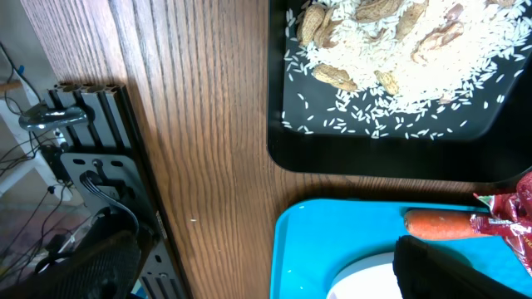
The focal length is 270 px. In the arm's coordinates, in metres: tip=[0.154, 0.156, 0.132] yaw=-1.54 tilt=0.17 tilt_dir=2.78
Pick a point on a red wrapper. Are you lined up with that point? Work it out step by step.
Red wrapper: pixel (509, 223)
Spot straight below the gripper: (276, 105)
Error right in the image ≈ 0.195 m
Error up in the image ≈ -0.092 m
Image right, in the arm's axes = (cos(yaw), sin(yaw)) = (cos(-1.54), sin(-1.54)) = (0.031, -1.000)
Image up, in the arm's axes = (-sin(yaw), cos(yaw)) = (1.000, 0.031)
Move = error right × image right + error up × image up = 0.195 × (0.031, -1.000) + (-0.092) × (1.000, 0.031) = (-0.086, -0.198) m
New position = tip + move = (0.154, 0.156) + (-0.086, -0.198) = (0.068, -0.042) m
Length of the move = √((-0.086)² + (-0.198)²) = 0.216 m
Lined up (within 0.02 m)? 0.216 ≥ 0.02, so no
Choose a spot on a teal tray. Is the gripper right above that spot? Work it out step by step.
Teal tray: pixel (333, 232)
Spot straight below the gripper: (276, 105)
Error right in the image ≈ 0.068 m
Error up in the image ≈ -0.167 m
Image right, in the arm's axes = (cos(yaw), sin(yaw)) = (cos(-1.54), sin(-1.54)) = (0.031, -1.000)
Image up, in the arm's axes = (-sin(yaw), cos(yaw)) = (1.000, 0.031)
Move = error right × image right + error up × image up = 0.068 × (0.031, -1.000) + (-0.167) × (1.000, 0.031) = (-0.165, -0.073) m
New position = tip + move = (0.154, 0.156) + (-0.165, -0.073) = (-0.011, 0.083) m
Length of the move = √((-0.165)² + (-0.073)²) = 0.180 m
Lined up (within 0.02 m)? 0.180 ≥ 0.02, so no
